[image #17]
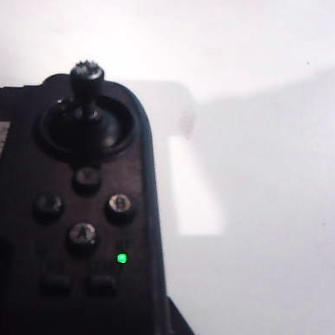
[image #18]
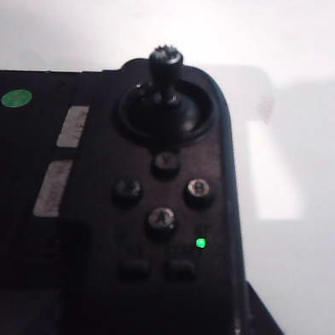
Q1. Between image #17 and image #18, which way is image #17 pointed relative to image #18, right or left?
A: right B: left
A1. A

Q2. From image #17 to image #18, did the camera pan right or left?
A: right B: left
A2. B

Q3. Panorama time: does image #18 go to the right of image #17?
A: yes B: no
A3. B

